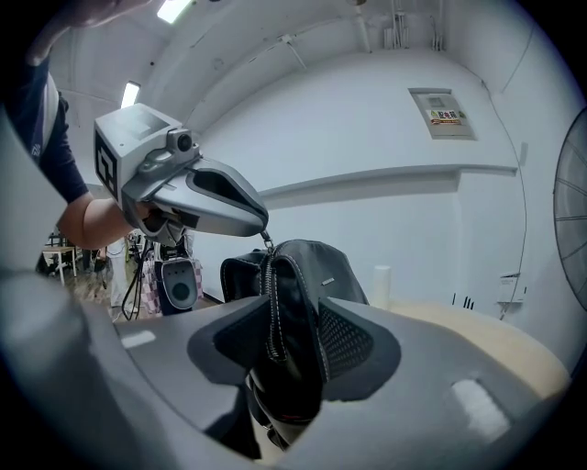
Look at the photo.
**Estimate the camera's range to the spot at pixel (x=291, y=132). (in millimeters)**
1086 millimeters.

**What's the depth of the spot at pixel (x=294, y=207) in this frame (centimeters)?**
121.0 centimeters.

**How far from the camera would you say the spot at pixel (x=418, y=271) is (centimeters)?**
75.2 centimeters.

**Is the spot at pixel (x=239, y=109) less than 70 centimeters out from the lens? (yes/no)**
No.

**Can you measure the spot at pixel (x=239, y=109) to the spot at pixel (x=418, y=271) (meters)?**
2.640 meters.

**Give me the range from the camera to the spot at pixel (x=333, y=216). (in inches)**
41.5 inches.

